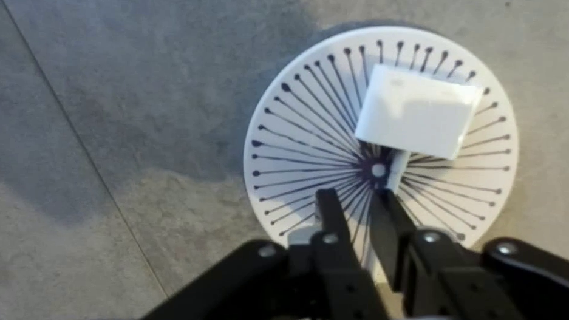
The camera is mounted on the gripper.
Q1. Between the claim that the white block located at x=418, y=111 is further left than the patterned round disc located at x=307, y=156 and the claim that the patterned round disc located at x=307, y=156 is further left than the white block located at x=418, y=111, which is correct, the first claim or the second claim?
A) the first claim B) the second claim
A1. B

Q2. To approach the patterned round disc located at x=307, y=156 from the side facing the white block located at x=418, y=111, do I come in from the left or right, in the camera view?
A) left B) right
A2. B

